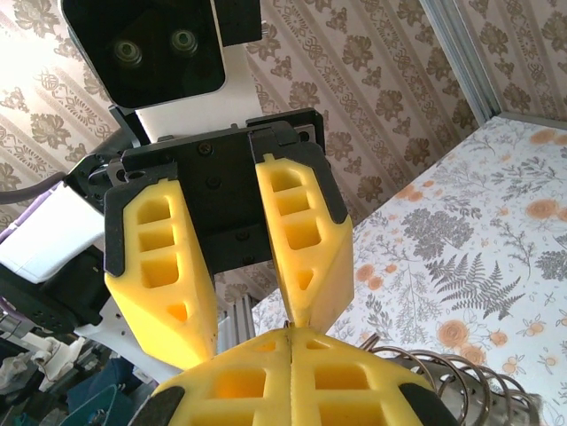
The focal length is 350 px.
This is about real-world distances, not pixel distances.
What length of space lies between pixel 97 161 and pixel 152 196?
0.148m

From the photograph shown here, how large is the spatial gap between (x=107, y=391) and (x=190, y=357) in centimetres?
96.2

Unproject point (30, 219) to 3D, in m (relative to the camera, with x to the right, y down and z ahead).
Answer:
(-0.236, 0.006, 0.315)

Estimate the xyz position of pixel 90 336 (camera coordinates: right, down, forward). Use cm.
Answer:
(-25.1, 15.9, 44.1)

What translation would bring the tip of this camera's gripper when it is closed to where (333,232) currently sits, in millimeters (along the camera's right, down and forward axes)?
(14, -29, 16)

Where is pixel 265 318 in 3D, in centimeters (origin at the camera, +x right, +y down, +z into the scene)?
(-4.6, 23.6, 77.5)

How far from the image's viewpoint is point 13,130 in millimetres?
647

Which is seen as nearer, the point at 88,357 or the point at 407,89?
the point at 407,89

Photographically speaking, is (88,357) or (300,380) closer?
(300,380)

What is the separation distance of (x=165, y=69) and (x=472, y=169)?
69.9 centimetres

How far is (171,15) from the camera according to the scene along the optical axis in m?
0.109

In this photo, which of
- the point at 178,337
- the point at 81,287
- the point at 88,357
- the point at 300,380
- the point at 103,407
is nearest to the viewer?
the point at 300,380

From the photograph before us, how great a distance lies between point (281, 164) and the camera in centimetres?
12.9

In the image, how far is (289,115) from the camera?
0.530 feet

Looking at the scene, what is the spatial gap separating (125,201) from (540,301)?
0.506m

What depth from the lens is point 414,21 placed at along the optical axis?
2.316 ft

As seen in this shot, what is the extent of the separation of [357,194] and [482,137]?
0.293m

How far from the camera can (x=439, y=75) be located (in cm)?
76.2

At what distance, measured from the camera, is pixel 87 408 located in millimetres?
872

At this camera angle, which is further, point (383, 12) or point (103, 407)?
point (103, 407)

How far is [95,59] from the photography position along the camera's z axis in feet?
0.372

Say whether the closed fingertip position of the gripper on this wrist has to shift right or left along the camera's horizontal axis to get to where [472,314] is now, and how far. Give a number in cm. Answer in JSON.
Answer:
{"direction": "right", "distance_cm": 25.9}

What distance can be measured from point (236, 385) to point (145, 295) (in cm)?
4.2

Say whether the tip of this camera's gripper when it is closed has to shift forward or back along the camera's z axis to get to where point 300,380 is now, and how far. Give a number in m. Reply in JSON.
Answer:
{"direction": "back", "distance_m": 0.028}

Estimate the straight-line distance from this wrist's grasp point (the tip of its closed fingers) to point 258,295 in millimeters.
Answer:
830

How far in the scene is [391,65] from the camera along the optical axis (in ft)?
2.406

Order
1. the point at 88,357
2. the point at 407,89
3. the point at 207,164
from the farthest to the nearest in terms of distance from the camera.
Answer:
1. the point at 88,357
2. the point at 407,89
3. the point at 207,164
